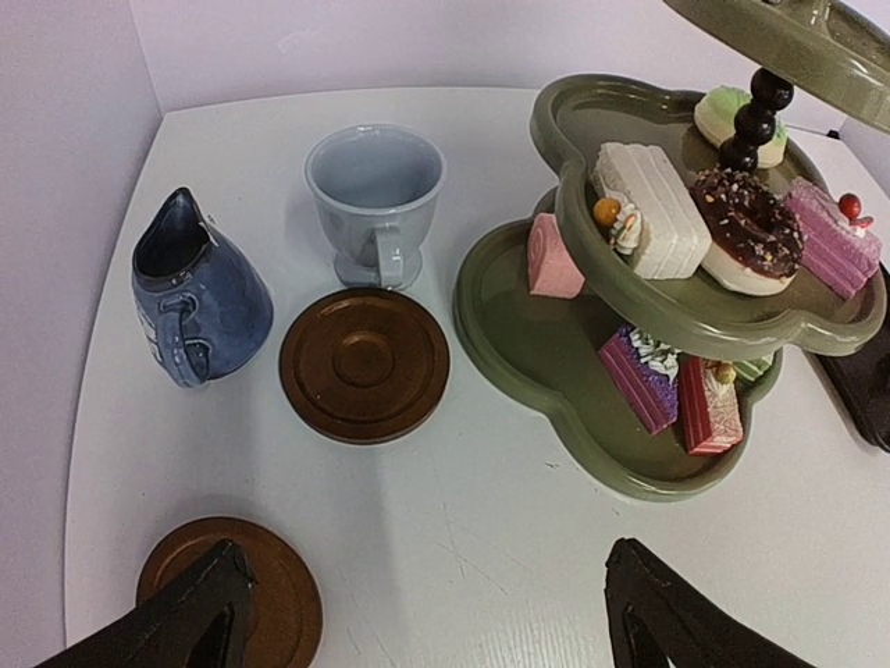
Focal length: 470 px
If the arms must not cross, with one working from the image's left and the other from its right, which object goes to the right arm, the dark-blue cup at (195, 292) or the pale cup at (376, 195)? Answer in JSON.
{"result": "the pale cup"}
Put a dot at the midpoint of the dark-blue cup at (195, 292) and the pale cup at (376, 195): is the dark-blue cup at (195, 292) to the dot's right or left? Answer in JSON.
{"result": "left"}
